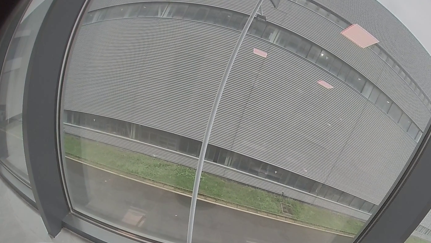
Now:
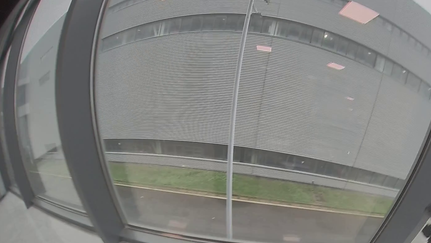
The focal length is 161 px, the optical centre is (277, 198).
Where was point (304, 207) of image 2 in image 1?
[268, 220]
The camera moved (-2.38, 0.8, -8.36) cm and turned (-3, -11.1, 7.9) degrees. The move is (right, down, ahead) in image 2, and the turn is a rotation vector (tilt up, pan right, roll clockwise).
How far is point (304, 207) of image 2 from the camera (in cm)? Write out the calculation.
Same point in image 1: (268, 220)
Lens distortion: small
Without the rotation = (268, 220) rotated by (3, 11.1, -7.9) degrees = (302, 211)
Shift in y = 211 - 207 = 4 px, too small to triangulate
Estimated depth: about 68.3 cm
